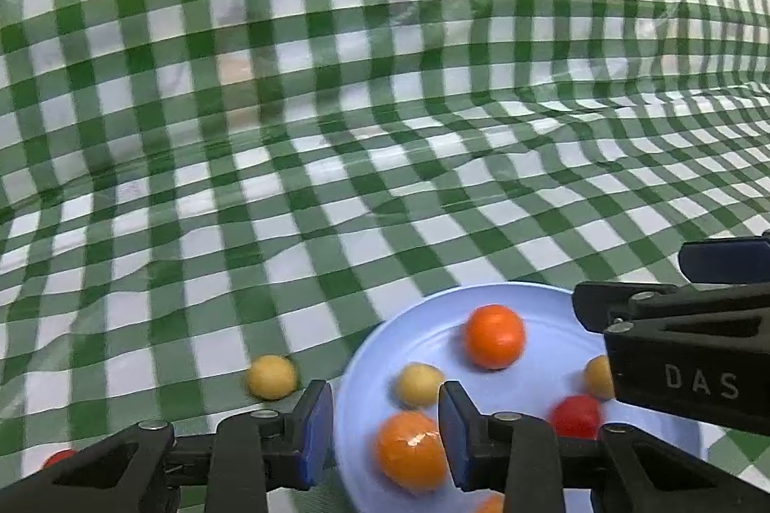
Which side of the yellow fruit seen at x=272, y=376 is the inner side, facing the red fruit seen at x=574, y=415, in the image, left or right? right
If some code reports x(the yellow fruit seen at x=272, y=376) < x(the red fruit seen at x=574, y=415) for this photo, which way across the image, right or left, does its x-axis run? right
